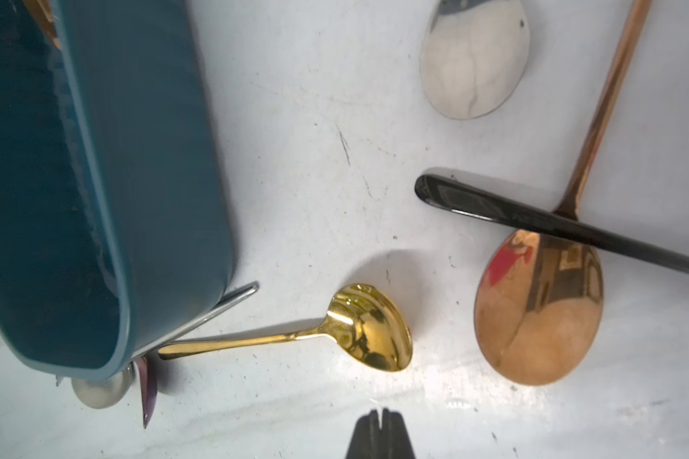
In a per-half count of items, which half's total, left or right, does the silver spoon at [473, 55] not add to?
A: left
B: right

A

Is 'go left' good advice for getting the gripper to the gold spoon at [539, 297], judging by the camera view?
A: no
B: yes

A

